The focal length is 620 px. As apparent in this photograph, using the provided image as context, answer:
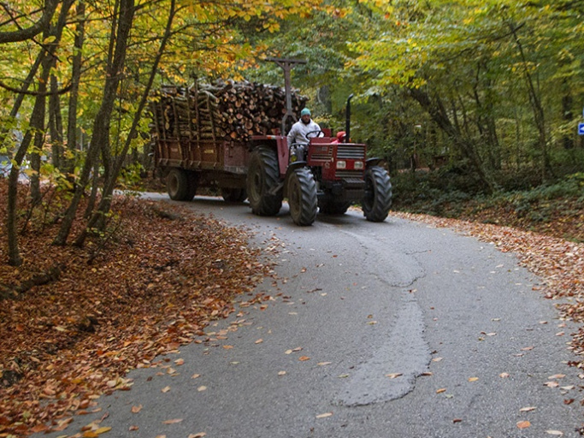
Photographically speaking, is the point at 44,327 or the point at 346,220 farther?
the point at 346,220

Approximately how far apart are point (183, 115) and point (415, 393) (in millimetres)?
12865

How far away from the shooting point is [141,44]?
1126 cm

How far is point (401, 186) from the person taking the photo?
2182 centimetres

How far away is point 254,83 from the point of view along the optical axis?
15.3m

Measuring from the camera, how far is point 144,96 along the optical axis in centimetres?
974

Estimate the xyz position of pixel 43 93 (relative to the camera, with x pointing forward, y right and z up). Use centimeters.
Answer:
(604, -234, 117)

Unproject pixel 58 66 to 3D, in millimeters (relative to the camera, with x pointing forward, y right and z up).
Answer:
(10897, -3950, 2579)

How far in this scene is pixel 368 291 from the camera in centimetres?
799

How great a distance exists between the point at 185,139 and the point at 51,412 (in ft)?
40.3

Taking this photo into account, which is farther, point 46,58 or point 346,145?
point 346,145

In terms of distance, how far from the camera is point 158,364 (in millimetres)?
6028

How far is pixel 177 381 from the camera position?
5.53 m

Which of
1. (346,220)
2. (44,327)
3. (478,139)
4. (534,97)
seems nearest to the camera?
(44,327)

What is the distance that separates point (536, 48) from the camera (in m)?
16.2

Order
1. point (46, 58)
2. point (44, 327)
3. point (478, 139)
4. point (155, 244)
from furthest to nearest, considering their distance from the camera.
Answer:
1. point (478, 139)
2. point (155, 244)
3. point (46, 58)
4. point (44, 327)

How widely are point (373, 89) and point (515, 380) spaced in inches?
505

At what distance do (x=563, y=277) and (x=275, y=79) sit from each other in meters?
13.9

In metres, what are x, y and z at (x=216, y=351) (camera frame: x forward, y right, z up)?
(6.25, -0.75, -1.33)

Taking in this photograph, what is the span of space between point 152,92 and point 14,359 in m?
8.27

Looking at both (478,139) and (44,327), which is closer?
(44,327)

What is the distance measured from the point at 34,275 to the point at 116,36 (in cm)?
390

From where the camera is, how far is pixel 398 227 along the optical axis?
12826 millimetres
